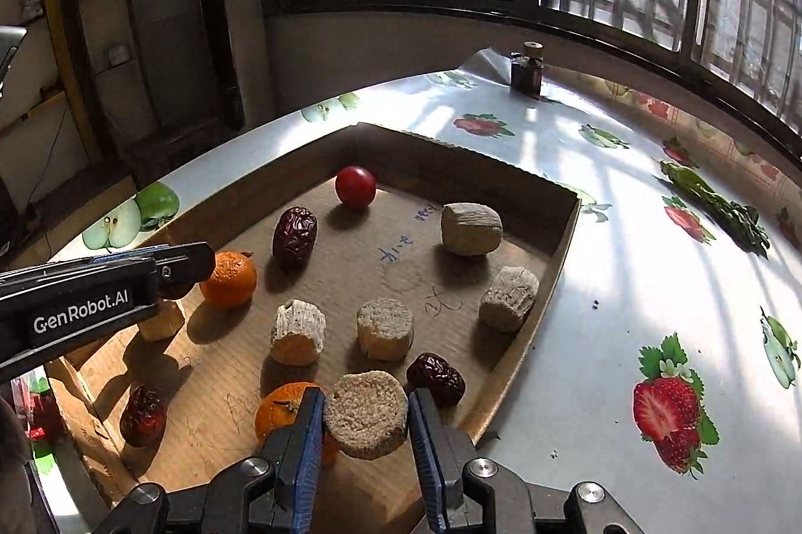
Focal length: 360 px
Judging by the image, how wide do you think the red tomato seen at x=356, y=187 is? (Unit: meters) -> Just about 0.032 meters.
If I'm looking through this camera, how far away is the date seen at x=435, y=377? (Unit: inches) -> Around 6.0 inches.
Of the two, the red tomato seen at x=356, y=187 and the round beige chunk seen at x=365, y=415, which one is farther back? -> The red tomato, it's more distant.
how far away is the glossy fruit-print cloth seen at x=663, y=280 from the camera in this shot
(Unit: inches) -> The depth is 8.2 inches.
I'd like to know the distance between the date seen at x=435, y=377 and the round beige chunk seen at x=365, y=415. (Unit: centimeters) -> I'd say 5.0 centimeters.
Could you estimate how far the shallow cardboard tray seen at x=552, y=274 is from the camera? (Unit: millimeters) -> I'd say 176 millimeters.
